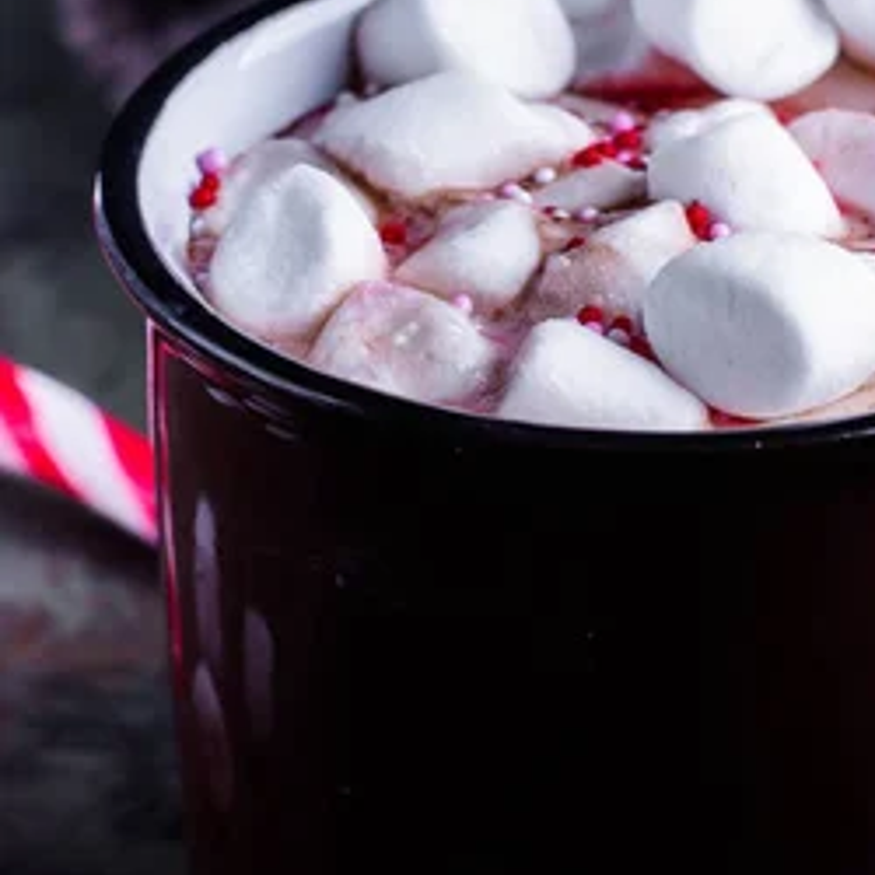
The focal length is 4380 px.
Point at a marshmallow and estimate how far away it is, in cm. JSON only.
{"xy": [446, 138], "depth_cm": 35.0}
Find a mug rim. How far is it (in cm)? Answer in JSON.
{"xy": [547, 435], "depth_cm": 30.9}
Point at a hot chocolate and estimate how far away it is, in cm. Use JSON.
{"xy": [687, 187], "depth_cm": 34.2}
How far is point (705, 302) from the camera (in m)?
0.32
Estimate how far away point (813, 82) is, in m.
0.36
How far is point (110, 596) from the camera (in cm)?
42.5
